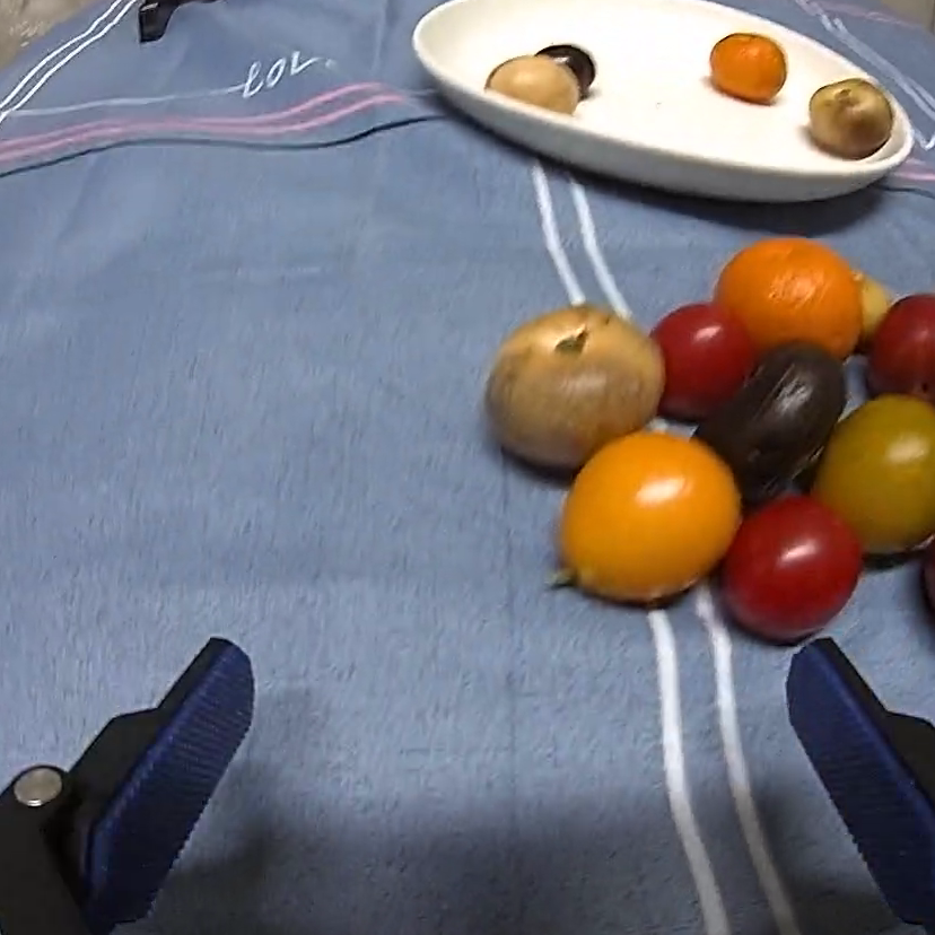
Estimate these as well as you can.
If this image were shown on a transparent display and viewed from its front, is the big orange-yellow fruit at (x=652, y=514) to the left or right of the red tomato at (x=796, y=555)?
left
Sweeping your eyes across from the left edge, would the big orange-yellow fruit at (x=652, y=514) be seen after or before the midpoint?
after
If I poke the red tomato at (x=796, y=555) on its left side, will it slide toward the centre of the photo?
no
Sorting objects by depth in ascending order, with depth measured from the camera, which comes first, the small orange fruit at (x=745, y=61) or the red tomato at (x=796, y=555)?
the red tomato
